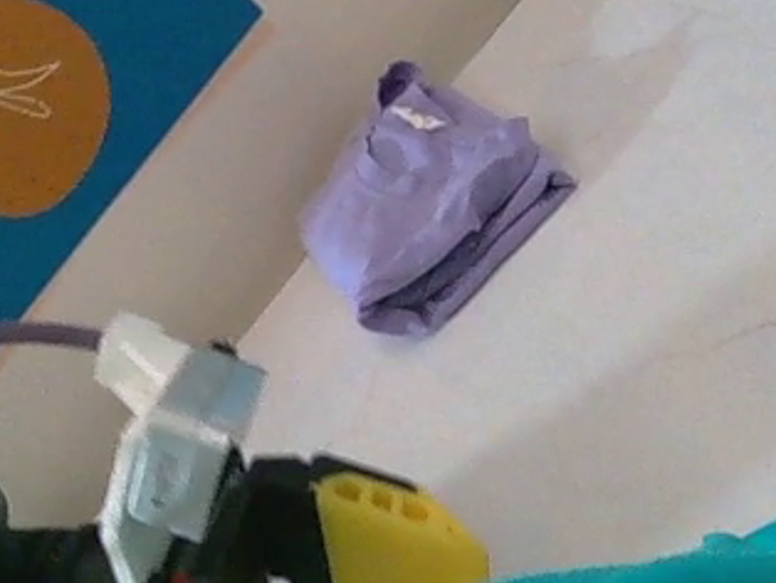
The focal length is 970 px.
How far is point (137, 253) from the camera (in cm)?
78.6
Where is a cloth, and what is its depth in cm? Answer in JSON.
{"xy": [438, 191], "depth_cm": 61.0}
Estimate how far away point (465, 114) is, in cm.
66.0
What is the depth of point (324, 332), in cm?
68.4
